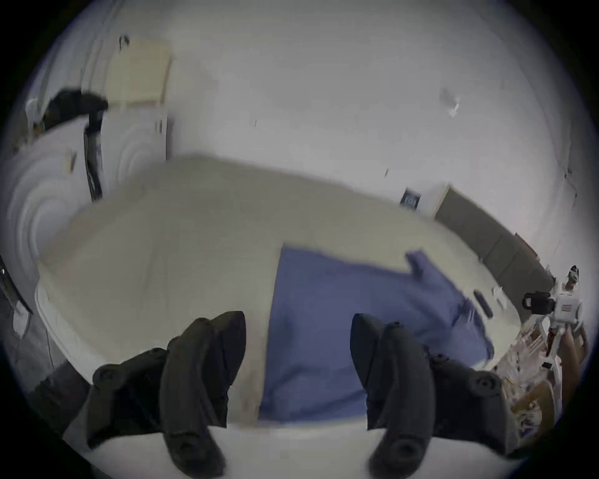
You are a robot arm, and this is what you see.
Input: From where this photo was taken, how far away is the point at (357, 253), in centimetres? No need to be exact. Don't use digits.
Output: Fifty-one centimetres.
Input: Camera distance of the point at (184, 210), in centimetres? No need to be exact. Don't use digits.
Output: Forty-six centimetres.
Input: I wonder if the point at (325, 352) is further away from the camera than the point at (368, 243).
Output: No.
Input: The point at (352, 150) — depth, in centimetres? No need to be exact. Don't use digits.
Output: One hundred six centimetres.
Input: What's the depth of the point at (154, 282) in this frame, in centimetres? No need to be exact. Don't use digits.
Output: Twenty-six centimetres.
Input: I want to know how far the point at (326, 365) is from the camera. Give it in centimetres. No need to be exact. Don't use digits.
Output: Twenty-four centimetres.
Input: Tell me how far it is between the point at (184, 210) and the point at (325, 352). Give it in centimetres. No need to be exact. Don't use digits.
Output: Fifty-two centimetres.
